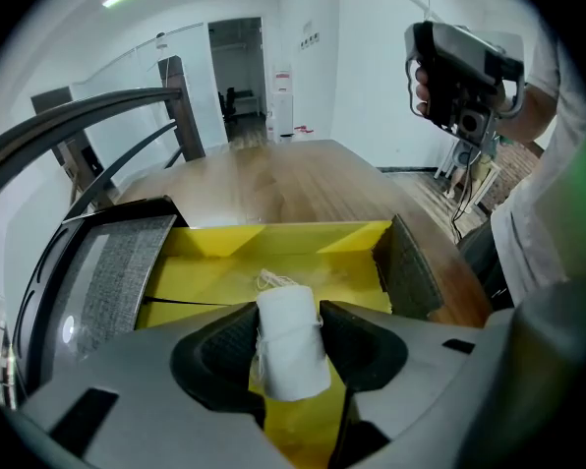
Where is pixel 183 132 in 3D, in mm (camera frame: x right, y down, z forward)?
(-866, -811, 869)

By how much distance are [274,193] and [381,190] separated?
0.636 ft

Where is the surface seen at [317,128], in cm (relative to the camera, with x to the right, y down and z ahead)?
(30.6, -132.7, 160.8)

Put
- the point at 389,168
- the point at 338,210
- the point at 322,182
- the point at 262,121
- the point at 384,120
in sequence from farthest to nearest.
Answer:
the point at 262,121
the point at 389,168
the point at 384,120
the point at 322,182
the point at 338,210

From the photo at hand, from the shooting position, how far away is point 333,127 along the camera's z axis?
135.4 cm

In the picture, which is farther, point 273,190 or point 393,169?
point 393,169

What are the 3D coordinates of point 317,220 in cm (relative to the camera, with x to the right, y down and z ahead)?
(3.2, -1.9, 19.7)

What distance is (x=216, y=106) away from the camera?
2316 millimetres

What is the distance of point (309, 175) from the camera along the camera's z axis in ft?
0.871

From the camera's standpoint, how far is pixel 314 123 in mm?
1641

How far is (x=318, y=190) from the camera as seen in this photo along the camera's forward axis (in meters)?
0.238

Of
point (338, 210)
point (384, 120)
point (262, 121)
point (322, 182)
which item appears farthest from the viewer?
point (262, 121)

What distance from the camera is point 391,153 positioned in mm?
1739

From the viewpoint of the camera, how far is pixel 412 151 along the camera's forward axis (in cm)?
174.3

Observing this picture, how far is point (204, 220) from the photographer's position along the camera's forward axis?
0.197 metres

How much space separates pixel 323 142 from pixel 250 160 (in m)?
0.224

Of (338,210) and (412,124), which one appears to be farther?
(412,124)

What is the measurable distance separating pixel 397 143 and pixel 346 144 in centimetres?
84.0

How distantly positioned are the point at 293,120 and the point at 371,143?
4.995ft

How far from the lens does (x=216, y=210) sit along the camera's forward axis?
0.208 metres

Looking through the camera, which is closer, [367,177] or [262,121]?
[367,177]

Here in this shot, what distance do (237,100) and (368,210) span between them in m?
7.187

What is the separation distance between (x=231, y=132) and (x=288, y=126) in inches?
84.16
